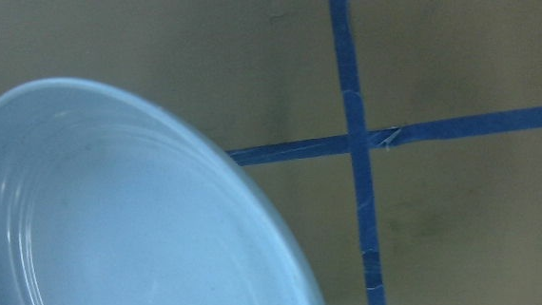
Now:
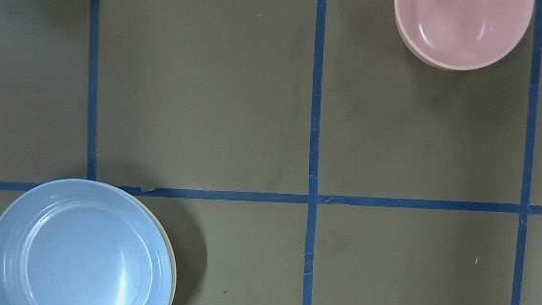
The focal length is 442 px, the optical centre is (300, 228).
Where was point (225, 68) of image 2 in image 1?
out of view
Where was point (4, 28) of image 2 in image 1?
out of view
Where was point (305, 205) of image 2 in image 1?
[347, 157]
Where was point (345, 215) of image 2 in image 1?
[434, 163]
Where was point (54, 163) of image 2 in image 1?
out of view
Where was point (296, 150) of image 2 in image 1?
[308, 46]
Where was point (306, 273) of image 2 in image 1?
[371, 286]
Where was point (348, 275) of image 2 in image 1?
[457, 284]
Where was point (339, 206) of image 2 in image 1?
[419, 146]
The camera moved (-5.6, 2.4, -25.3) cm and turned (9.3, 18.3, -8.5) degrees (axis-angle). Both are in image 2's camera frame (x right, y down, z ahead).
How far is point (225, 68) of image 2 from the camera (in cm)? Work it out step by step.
Same point in image 1: out of view, so can't triangulate
Depth ≈ 48.3 cm
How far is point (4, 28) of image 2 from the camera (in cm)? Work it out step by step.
Same point in image 1: out of view, so can't triangulate
Depth ≈ 47.9 cm
